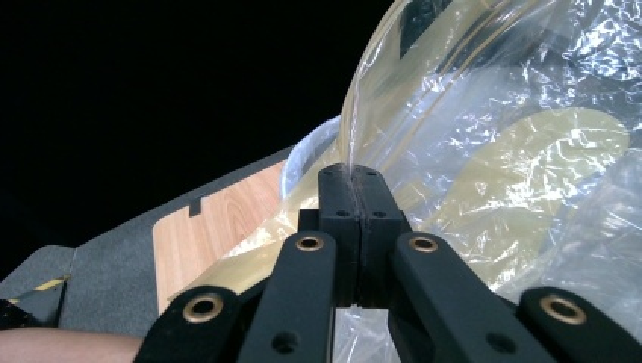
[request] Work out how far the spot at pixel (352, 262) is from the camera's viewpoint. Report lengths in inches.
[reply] The z-distance from the camera to the spot at pixel (352, 262) is 3.3 in.
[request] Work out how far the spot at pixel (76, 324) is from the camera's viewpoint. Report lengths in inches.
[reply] The z-distance from the camera to the spot at pixel (76, 324) is 48.7 in.
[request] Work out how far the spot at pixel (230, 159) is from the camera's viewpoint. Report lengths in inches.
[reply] The z-distance from the camera to the spot at pixel (230, 159) is 54.0 in.
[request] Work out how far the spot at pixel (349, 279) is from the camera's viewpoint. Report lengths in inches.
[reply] The z-distance from the camera to the spot at pixel (349, 279) is 3.4 in.
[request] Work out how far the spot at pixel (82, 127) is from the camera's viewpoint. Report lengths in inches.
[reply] The z-distance from the camera to the spot at pixel (82, 127) is 42.3 in.
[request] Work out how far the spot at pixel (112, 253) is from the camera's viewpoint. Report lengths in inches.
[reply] The z-distance from the camera to the spot at pixel (112, 253) is 58.0 in.
